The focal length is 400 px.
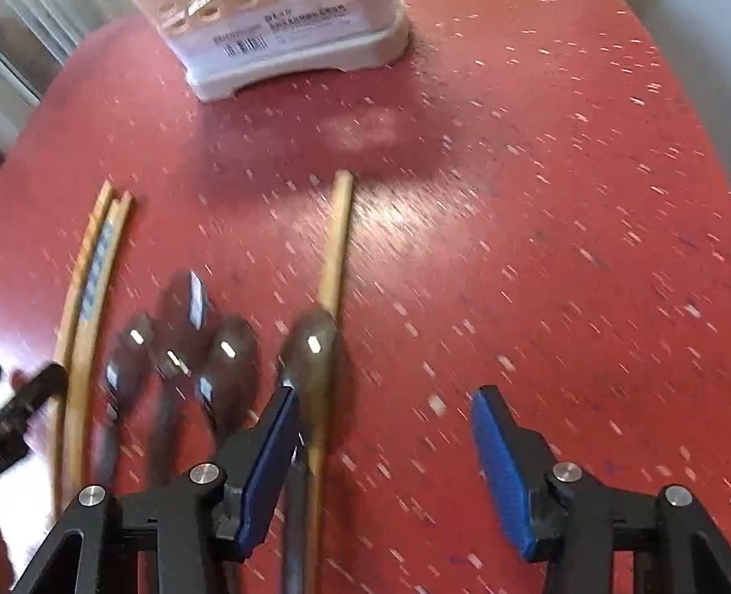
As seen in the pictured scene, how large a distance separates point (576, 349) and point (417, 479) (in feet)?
0.246

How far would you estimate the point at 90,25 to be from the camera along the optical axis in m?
0.561

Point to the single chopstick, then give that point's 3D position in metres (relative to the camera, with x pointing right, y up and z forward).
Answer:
(333, 268), at (-0.014, 0.012, 0.169)

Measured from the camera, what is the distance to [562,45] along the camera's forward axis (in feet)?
0.618

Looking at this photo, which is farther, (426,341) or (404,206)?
(404,206)

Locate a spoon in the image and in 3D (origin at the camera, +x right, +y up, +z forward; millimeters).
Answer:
(314, 359), at (-19, -23, 148)

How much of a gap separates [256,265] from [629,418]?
6.67 inches

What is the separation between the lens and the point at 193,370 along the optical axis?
16.1cm

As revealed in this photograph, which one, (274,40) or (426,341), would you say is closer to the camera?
(426,341)

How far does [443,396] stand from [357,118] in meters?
0.148

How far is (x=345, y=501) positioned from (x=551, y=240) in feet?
0.427

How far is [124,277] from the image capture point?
0.667 ft

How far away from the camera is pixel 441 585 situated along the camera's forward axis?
11.5cm

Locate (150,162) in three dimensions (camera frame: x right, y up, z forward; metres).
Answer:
(-0.149, 0.091, 0.236)

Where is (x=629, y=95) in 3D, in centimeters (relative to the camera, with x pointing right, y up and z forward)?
(14.4, 11.1, 16.4)

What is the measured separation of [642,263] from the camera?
136mm

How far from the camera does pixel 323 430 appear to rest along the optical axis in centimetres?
14.4

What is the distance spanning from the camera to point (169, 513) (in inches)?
2.48

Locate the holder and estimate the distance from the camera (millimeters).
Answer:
(265, 1), 169 millimeters

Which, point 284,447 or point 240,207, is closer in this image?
point 284,447
